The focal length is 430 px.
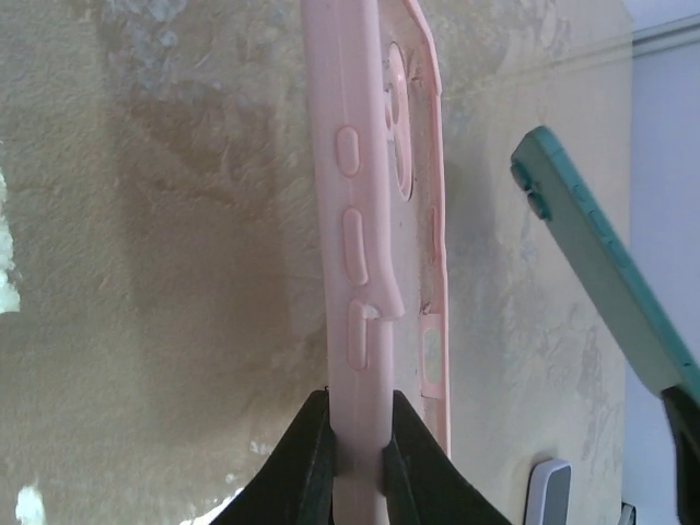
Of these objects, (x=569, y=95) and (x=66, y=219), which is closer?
(x=66, y=219)

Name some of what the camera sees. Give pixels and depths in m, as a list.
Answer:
- phone case (356, 273): 0.069 m

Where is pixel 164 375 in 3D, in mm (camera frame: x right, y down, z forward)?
(-51, 30, 115)

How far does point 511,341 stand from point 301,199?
206 millimetres

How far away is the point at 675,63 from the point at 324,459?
74.8cm

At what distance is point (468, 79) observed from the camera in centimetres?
23.2

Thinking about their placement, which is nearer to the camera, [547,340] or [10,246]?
[10,246]

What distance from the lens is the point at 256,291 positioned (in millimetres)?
136

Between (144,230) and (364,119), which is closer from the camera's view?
(364,119)

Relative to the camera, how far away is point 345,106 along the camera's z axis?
6.6 cm

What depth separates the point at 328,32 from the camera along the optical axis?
0.066 m

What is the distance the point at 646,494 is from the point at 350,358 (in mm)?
862

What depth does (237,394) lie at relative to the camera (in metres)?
0.132

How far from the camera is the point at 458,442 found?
0.242 m

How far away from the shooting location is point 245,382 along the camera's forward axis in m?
0.134

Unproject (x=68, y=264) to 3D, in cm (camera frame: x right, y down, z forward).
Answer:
(-6.5, 0.0, 9.7)

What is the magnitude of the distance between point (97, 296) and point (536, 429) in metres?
0.336

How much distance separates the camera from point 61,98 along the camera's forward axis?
0.095m
